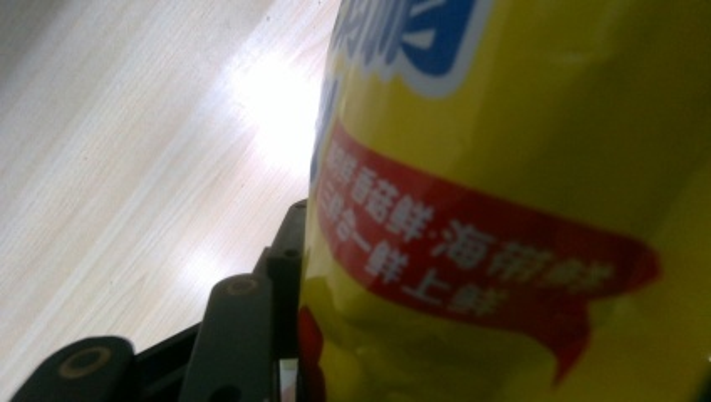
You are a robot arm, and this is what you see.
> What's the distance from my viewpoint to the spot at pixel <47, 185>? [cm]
about 17cm
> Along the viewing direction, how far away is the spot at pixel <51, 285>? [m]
about 0.21m
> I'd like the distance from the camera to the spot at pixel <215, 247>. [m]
about 0.33m
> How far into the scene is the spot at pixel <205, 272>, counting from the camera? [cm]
about 34cm
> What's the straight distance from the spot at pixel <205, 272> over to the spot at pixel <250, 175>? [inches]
about 4in
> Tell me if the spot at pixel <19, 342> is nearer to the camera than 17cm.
nope
